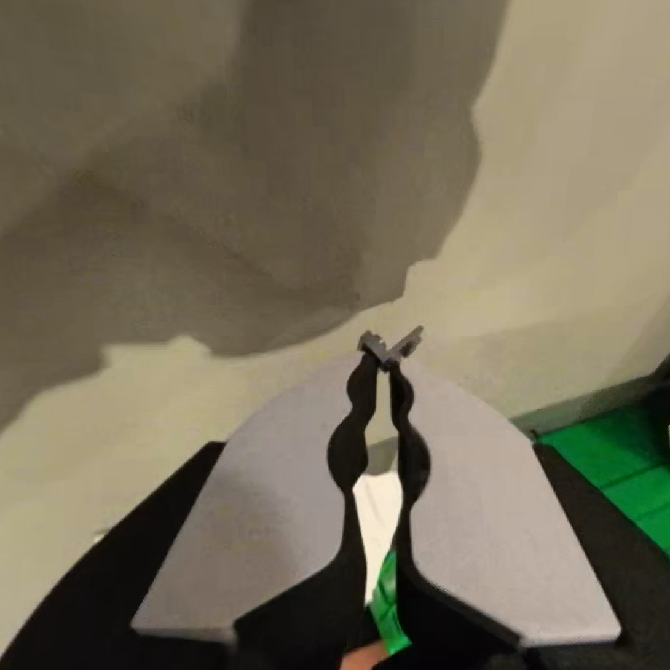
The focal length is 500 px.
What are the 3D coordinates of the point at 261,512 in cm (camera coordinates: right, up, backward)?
(-1.1, -3.0, -7.8)

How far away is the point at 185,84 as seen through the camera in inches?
3.86

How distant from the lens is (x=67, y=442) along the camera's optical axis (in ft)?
0.521

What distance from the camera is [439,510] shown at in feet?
0.249

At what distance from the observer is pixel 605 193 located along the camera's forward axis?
0.160 meters

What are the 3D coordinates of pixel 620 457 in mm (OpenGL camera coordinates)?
(199, -87, -315)

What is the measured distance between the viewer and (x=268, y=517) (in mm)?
77

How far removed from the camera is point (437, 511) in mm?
76

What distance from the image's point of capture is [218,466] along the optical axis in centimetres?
8.9

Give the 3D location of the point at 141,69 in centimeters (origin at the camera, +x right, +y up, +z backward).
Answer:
(-3.2, 4.3, -9.4)

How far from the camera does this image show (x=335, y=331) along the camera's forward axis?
0.538 feet

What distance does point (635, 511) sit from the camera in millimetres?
284
